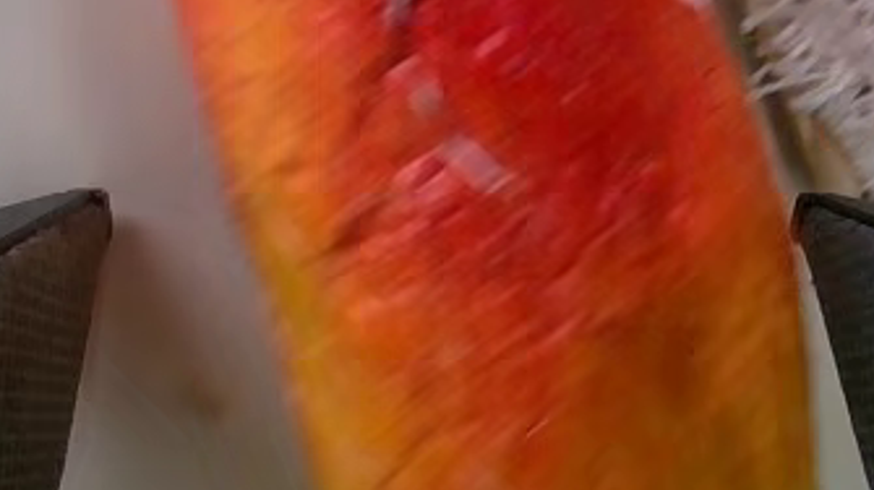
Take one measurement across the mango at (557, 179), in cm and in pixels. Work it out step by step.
Actual size ~ 4.5 cm
Opposite edges: (256, 270), (755, 120)
Apparent size = sqrt((755 - 256)**2 + (270 - 120)**2) = 521 px
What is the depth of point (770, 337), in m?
0.084
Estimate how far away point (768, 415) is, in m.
0.082
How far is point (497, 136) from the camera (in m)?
0.076
